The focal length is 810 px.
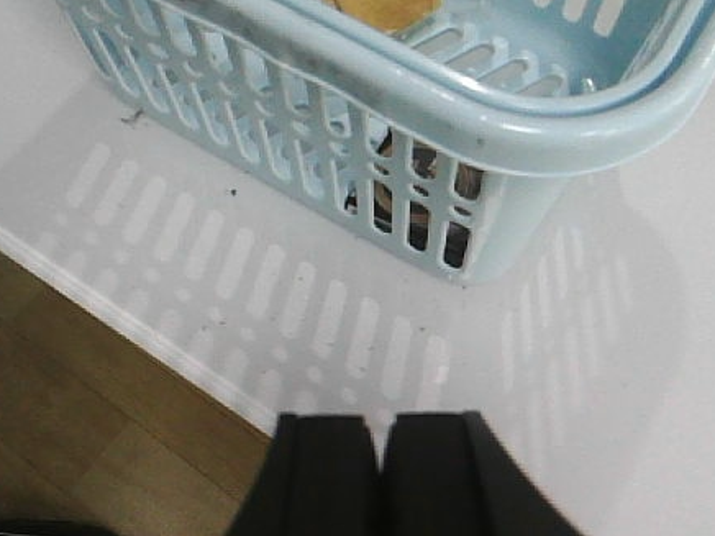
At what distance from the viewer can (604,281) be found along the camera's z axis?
41.6cm

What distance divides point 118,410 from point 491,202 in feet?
3.317

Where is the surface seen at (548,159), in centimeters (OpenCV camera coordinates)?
(5.5, -3.1, 23.4)

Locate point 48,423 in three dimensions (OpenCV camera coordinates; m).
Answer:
(-0.453, 0.228, 1.199)

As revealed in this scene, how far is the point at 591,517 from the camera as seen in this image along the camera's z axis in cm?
36.8

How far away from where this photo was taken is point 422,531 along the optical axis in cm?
8.8

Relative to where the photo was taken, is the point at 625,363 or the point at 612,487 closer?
the point at 612,487

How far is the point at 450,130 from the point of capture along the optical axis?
235mm

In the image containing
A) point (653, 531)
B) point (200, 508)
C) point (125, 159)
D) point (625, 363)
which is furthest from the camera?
point (200, 508)

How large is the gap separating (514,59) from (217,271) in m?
0.210

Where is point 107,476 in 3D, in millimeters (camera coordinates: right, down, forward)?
(-357, 297, 1169)

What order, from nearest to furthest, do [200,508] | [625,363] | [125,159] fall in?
[625,363] < [125,159] < [200,508]

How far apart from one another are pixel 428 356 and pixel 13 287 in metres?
1.057

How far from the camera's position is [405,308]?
40.8 cm

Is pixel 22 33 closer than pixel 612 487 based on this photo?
No

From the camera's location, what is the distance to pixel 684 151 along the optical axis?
1.473ft

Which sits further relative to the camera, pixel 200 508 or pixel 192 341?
pixel 200 508

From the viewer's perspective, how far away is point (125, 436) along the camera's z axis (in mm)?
1191

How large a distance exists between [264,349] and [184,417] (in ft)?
2.781

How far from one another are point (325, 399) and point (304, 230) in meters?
0.092

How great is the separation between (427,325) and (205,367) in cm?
11.1

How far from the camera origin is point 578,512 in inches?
14.52

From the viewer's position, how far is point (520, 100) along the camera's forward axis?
232 millimetres
